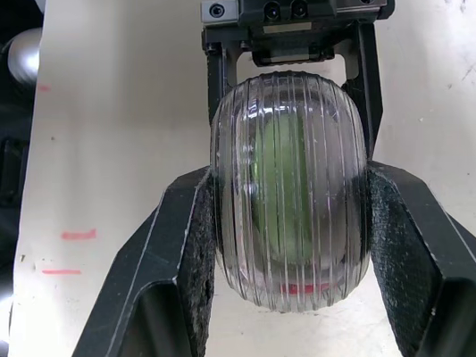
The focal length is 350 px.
[request] Edge to edge, how wide is the lid, in centimetres? Reply in plain English.
[reply] About 3.8 cm.
[request] How long is the lid physically, in centimetres? Reply in plain English.
[reply] 6.3 cm or so.
[request] Estimate how far from the lens the lid is. (in centimetres) Reply in plain English.
[reply] 8.2 cm, roughly.
